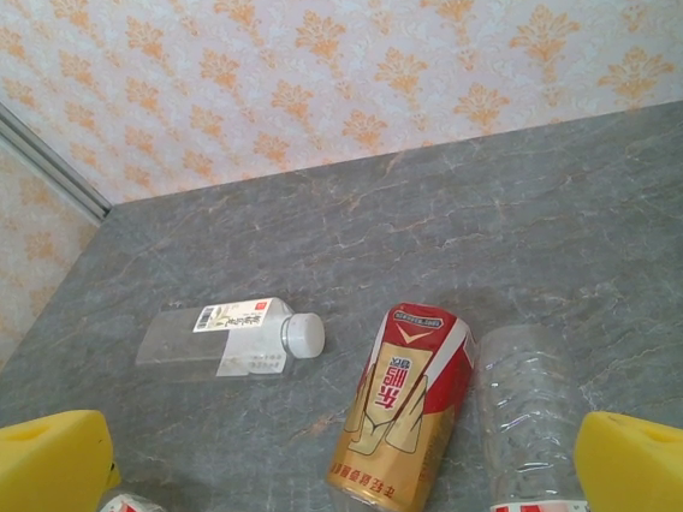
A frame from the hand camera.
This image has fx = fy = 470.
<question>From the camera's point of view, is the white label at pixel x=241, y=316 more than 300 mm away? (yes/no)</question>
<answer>yes</answer>
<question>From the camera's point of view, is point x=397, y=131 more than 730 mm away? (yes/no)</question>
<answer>no</answer>
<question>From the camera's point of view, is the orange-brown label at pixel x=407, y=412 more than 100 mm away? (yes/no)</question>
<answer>yes</answer>
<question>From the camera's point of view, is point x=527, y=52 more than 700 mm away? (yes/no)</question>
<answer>no</answer>
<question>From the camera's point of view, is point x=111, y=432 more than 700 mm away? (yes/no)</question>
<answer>no</answer>
